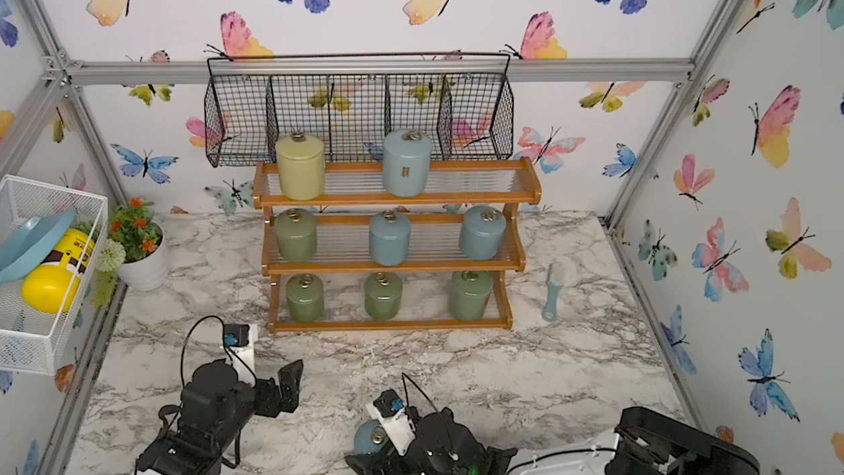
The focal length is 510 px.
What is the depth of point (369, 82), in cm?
95.1
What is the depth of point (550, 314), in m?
1.067
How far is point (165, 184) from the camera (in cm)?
118.7
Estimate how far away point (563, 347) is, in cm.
101.9
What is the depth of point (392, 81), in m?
0.950
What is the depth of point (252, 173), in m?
0.885
